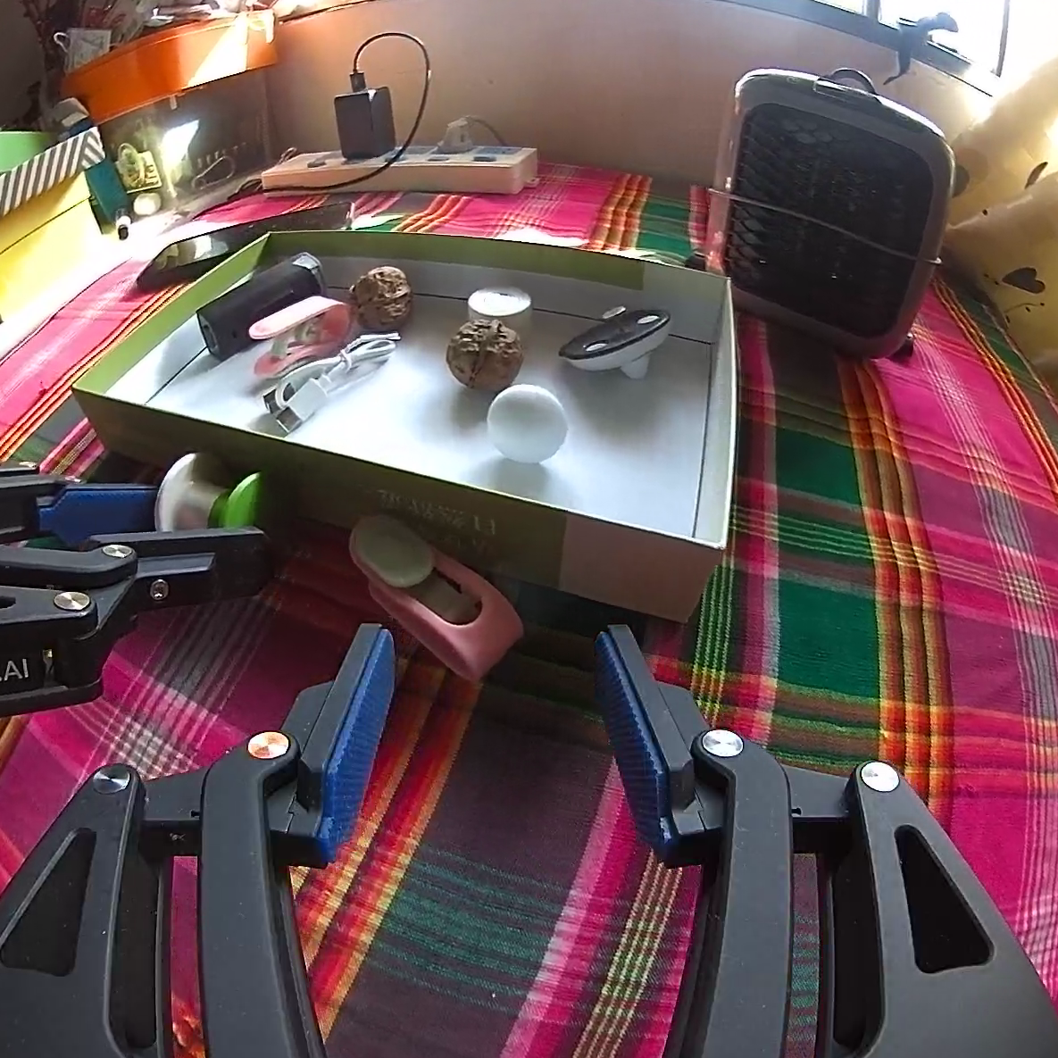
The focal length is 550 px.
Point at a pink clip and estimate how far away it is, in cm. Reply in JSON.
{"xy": [450, 609], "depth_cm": 12.8}
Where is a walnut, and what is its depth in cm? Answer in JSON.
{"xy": [485, 351], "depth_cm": 19.1}
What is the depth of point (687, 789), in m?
0.070
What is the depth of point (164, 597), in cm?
10.7
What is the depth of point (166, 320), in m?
0.213
